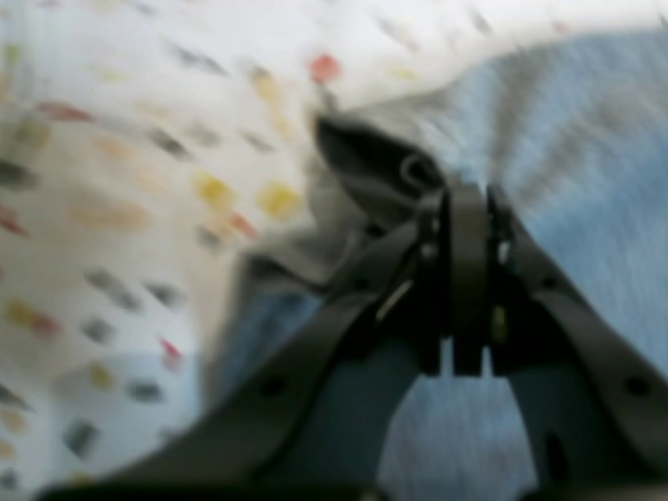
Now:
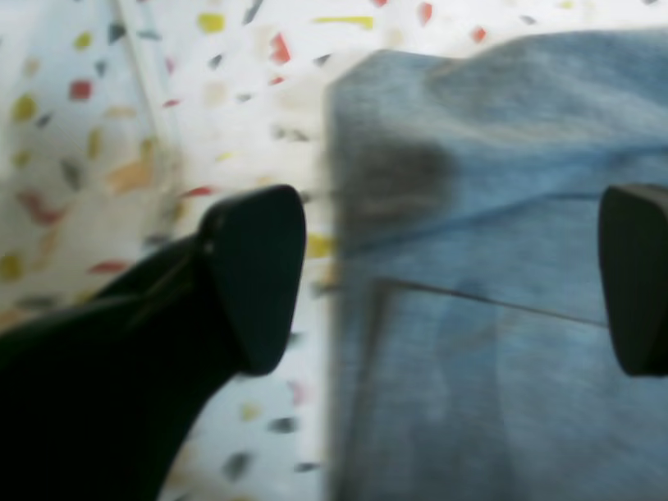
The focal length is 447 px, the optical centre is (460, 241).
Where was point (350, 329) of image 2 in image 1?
[249, 292]
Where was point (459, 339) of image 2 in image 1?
hidden
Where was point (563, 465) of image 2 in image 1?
[468, 446]
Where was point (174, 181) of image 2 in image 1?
[42, 97]
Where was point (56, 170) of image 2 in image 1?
out of view
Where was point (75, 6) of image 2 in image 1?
out of view
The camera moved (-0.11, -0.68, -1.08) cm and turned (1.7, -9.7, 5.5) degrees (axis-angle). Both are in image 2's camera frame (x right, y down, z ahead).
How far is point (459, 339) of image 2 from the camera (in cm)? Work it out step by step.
Match in image 1: hidden, so can't triangulate
Depth by eye ≈ 20.1 cm
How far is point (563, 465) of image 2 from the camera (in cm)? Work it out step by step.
Match in image 1: (468, 446)
Lens distortion: small
Without the rotation = (468, 446) rotated by (-1.7, 9.7, -5.5) degrees = (566, 461)
Disparity in y = 461 - 465 = -4 px, too small to triangulate
Depth by eye ≈ 19.7 cm
